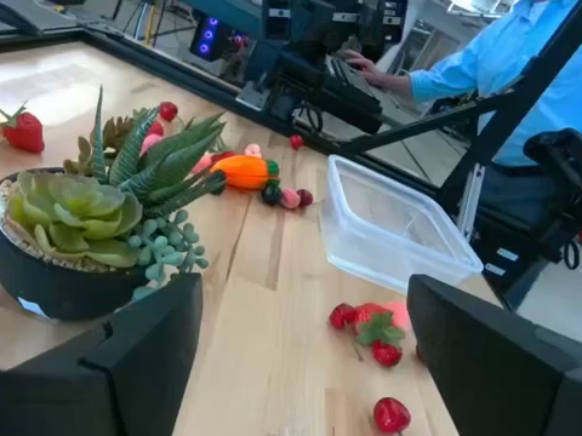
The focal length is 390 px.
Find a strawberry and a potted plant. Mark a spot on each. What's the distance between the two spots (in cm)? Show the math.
Strawberry: at (21, 127), depth ≈ 32.8 cm
Potted plant: at (89, 229), depth ≈ 17.7 cm
Offset across the image ≈ 15.3 cm
Depth offset = 32.8 - 17.7 = 15.1 cm
Total distance = √(offset across the image² + depth offset²) = √(15.3² + 15.1²) = 21.5 cm
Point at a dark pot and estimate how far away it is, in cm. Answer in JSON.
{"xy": [75, 296], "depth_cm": 18.7}
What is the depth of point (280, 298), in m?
0.328
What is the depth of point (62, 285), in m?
0.182
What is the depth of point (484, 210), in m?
0.701
